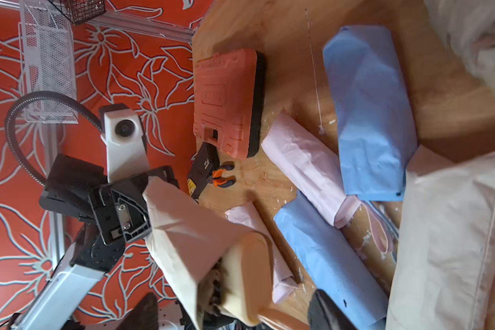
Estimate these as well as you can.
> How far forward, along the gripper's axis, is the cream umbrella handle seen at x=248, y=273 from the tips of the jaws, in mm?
33
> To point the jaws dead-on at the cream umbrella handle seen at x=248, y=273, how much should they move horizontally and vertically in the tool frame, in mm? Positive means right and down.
[7, 22]
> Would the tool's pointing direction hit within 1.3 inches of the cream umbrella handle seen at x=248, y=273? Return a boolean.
True
